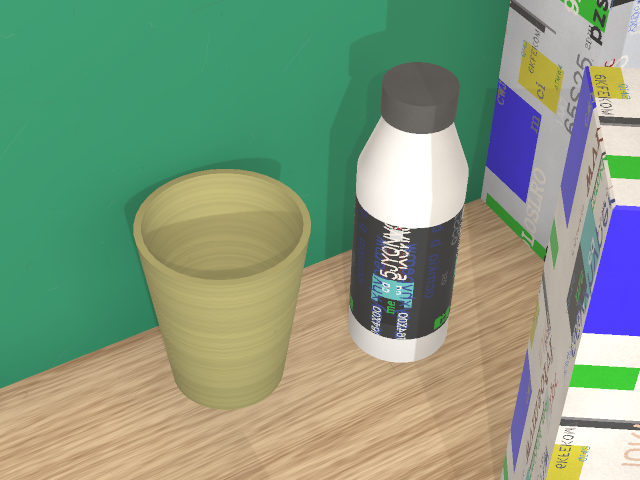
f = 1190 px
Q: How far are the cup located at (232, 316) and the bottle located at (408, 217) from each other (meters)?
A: 0.080 meters
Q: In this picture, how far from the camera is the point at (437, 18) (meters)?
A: 0.521 meters
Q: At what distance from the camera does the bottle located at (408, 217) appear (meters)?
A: 0.473 meters
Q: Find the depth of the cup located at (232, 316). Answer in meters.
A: 0.459 meters
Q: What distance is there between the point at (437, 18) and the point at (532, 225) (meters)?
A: 0.120 meters
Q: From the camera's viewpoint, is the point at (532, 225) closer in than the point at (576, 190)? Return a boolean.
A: False
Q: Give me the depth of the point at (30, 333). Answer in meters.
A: 0.504 meters
